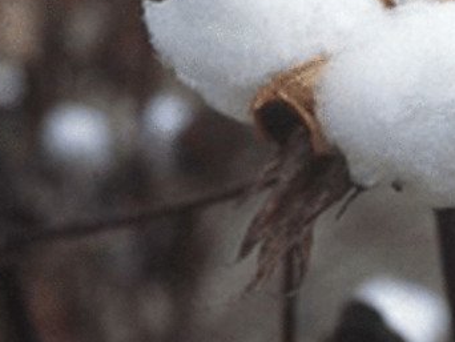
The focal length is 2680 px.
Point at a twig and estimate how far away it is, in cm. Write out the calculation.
Pixel: (123, 218)
Endpoints: (0, 248), (256, 189)
Size in the image = √((256 - 0)² + (248 - 189)²) = 263 px
True size ≈ 4.4 cm
Depth = focal length × true size / size in the image = 2680 × 4.4 / 263 = 44.8 cm
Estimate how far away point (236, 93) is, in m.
0.361
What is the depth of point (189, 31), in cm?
35.9
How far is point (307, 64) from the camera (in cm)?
35.6
